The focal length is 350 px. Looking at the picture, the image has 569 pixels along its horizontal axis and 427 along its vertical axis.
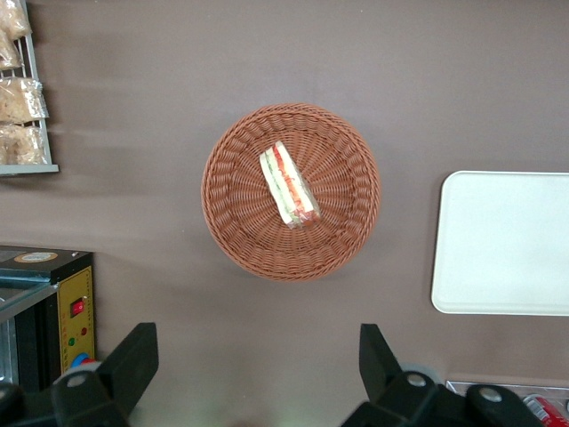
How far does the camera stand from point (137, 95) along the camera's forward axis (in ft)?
1.954

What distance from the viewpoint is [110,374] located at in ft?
0.366

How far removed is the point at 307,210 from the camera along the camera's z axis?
1.635 ft

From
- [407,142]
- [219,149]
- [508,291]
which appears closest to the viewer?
[219,149]

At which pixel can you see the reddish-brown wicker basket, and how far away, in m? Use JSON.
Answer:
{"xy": [231, 222], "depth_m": 0.612}

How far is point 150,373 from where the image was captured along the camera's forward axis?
140 millimetres

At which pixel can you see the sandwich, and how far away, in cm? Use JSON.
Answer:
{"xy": [289, 184], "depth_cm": 51.8}

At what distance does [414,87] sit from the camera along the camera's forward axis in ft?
1.919

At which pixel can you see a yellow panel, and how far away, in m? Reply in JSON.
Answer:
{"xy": [77, 326], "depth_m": 0.601}

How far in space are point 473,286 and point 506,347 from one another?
147 mm

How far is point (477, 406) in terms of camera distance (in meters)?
0.092

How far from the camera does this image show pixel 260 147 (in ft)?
1.950

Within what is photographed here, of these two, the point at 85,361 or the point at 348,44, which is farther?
the point at 85,361

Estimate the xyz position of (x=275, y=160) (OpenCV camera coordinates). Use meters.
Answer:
(-0.019, -0.092, 0.550)

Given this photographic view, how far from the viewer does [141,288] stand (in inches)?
25.84

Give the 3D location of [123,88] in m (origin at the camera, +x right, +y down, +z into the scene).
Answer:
(-0.284, -0.225, 0.594)

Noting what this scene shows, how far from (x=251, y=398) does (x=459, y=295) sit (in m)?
0.454

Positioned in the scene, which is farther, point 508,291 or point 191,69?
point 508,291

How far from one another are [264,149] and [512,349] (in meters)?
0.608

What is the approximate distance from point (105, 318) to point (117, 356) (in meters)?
0.640

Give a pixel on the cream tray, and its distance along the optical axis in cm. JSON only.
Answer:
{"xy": [503, 245], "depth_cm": 62.6}
